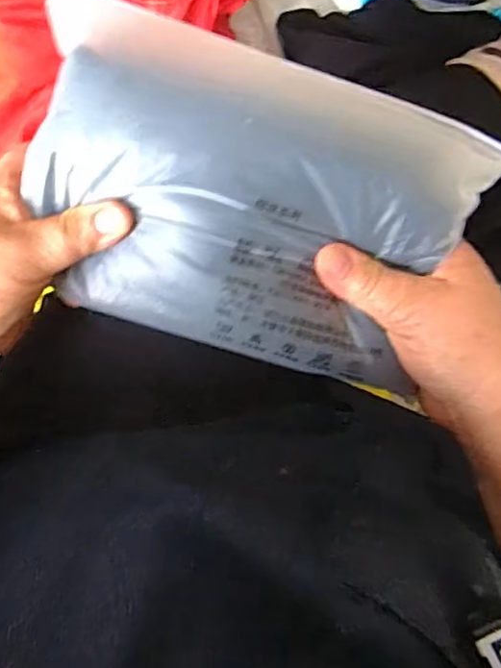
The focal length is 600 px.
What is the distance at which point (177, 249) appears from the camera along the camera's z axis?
12.06 inches

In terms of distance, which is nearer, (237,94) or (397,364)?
(237,94)

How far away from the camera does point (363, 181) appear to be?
0.298m

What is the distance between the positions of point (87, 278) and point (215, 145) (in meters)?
0.100

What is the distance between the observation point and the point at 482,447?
304 millimetres

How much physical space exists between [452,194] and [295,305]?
96 mm

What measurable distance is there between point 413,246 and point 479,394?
0.080 metres

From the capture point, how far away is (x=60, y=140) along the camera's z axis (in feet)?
0.955

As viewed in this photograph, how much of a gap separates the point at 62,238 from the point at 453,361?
203 mm

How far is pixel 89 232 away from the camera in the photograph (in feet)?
0.988

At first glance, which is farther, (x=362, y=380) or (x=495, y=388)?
(x=362, y=380)

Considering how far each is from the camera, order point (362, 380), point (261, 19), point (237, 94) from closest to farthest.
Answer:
point (237, 94)
point (362, 380)
point (261, 19)

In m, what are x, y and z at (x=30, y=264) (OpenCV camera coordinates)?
(-0.110, -0.035, 0.292)

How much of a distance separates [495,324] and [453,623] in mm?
137

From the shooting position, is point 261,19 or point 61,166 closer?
point 61,166

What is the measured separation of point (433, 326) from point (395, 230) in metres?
0.053

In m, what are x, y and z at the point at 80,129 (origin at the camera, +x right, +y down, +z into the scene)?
(-0.085, -0.102, 0.288)

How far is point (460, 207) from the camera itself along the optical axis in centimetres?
31.0

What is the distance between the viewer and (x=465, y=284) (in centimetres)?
30.3

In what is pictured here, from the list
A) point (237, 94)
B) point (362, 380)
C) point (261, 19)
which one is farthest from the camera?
point (261, 19)

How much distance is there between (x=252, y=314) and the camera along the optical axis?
310 mm

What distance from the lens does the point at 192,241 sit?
11.98 inches

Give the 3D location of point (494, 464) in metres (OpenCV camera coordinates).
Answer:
(0.118, 0.063, 0.300)
